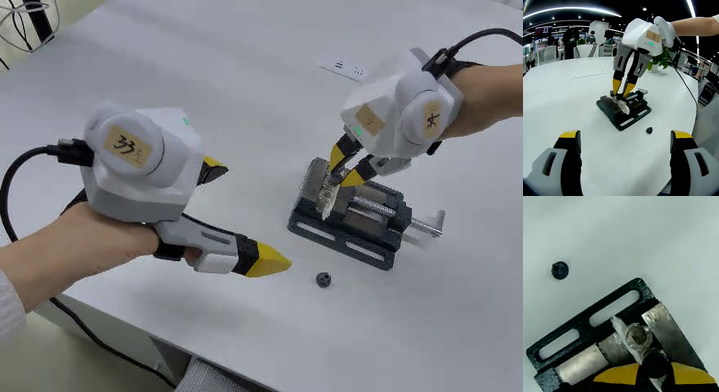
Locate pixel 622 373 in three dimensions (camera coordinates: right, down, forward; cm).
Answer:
(-0.1, 4.2, 9.4)

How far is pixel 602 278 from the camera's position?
193mm

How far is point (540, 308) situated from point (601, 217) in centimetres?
11.9

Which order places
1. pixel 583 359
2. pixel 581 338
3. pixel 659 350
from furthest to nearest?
pixel 581 338
pixel 583 359
pixel 659 350

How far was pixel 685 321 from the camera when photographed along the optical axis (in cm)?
19.1

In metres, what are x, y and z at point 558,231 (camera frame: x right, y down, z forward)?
(-0.072, -0.067, 0.196)

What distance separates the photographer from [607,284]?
0.19m

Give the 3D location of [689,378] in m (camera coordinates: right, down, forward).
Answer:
(0.033, 0.044, 0.086)

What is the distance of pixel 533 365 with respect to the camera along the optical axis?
0.18m

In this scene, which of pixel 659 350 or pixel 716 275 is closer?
pixel 659 350

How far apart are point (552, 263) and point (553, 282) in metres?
0.02

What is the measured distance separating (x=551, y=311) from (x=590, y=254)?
0.07 metres

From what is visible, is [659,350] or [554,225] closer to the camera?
[659,350]

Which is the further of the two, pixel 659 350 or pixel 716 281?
pixel 716 281

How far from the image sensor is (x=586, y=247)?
195 mm

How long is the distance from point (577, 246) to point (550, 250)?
0.03 m

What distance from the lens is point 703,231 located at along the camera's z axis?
0.19 metres

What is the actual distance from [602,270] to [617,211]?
6.8 cm

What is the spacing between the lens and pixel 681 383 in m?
0.08

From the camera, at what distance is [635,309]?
0.18 meters

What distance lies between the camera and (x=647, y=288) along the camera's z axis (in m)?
0.19

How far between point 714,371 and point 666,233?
167 millimetres

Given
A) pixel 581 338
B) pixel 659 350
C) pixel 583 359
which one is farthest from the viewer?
pixel 581 338
